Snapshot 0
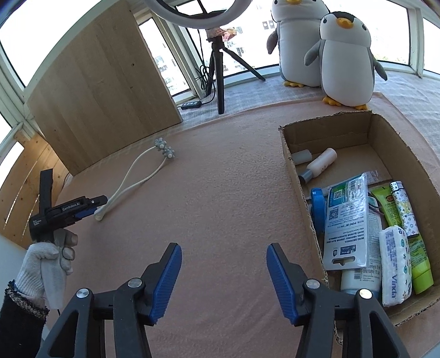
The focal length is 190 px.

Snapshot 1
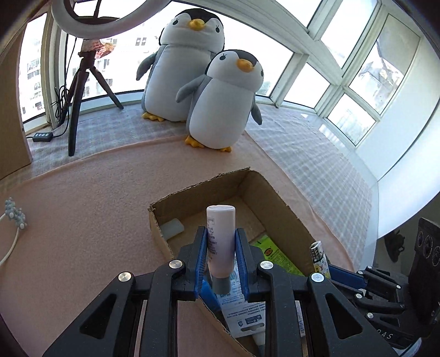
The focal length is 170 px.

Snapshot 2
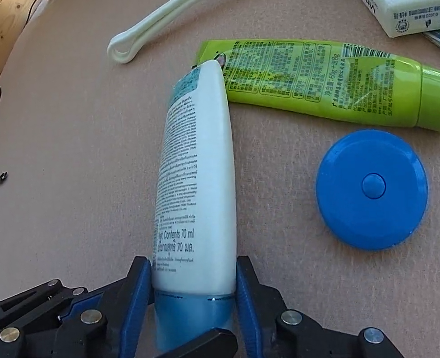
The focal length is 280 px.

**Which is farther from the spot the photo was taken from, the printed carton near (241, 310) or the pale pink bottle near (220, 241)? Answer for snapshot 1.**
the printed carton

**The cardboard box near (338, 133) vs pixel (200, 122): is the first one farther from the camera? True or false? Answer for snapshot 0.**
false

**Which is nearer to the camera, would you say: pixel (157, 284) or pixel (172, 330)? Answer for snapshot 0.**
pixel (157, 284)

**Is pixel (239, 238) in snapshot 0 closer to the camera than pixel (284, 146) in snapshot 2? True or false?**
false

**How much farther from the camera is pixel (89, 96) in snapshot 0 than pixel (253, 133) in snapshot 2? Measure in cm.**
27.5 centimeters

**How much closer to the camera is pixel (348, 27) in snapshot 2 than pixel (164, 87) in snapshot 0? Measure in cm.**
28.8 centimeters

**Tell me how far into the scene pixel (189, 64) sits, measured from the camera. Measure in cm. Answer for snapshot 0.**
45.6 centimeters

